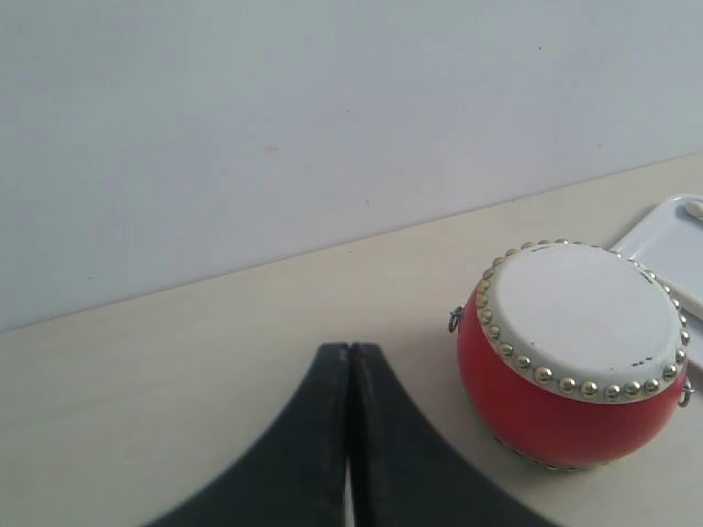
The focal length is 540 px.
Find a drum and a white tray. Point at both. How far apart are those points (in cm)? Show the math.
Drum: pixel (572, 343), depth ≈ 31.8 cm
White tray: pixel (665, 242), depth ≈ 52.5 cm
Offset across the image ≈ 18.2 cm
Depth offset = 52.5 − 31.8 = 20.7 cm
Straight-line distance = √(offset across the image² + depth offset²) = √(18.2² + 20.7²) = 27.6 cm
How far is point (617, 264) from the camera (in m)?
0.36
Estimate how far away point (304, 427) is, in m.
0.08
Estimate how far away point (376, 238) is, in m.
0.55
